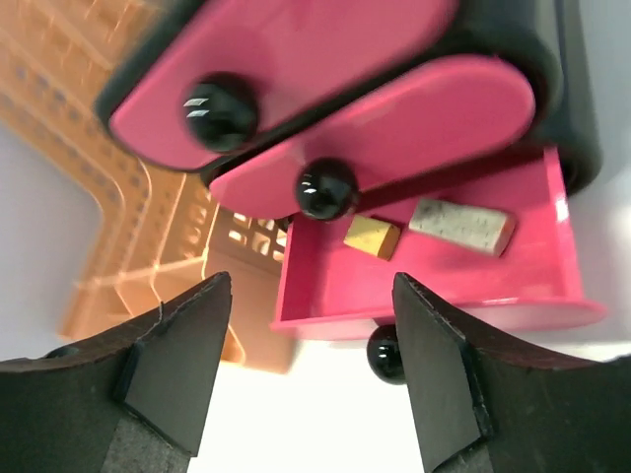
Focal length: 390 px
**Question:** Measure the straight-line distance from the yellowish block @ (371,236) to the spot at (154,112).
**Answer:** 13.8 cm

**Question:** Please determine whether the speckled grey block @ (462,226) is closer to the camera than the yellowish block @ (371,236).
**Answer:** yep

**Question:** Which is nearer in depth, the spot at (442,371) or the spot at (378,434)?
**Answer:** the spot at (442,371)

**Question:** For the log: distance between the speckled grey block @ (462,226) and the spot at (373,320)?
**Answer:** 6.9 cm

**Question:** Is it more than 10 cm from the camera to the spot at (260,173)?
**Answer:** yep

